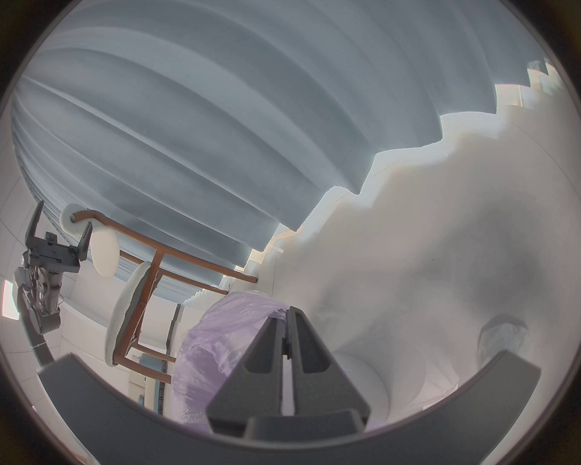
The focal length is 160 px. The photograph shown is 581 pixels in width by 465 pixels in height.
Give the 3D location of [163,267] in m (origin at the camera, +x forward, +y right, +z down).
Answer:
(0.741, -0.732, 0.197)

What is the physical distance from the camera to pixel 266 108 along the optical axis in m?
0.226

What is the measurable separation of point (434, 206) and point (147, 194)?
0.749 metres

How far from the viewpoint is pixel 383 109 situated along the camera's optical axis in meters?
0.231

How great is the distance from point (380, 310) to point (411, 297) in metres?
0.058

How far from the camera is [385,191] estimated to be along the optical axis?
1.085 feet

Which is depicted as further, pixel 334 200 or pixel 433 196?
pixel 334 200

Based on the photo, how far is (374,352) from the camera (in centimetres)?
20.4

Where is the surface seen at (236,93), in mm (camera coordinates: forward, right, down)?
(218, -98, -255)

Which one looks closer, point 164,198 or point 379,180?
point 379,180

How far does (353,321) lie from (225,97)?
0.511 metres

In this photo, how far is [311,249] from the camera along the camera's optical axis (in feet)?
1.499

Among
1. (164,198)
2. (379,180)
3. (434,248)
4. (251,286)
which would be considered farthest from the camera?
(251,286)

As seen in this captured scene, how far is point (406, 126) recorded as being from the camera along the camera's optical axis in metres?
0.236

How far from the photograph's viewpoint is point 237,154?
0.342m

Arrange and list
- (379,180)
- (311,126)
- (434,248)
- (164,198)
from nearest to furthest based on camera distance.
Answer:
(434,248), (311,126), (379,180), (164,198)

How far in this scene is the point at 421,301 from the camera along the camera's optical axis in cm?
18.7

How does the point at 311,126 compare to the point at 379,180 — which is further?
the point at 379,180

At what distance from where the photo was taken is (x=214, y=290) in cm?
80.1

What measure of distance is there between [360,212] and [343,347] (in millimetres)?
303

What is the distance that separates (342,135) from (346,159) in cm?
5.2

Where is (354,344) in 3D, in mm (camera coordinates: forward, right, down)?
(237, 116, 202)

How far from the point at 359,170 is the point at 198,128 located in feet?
1.257
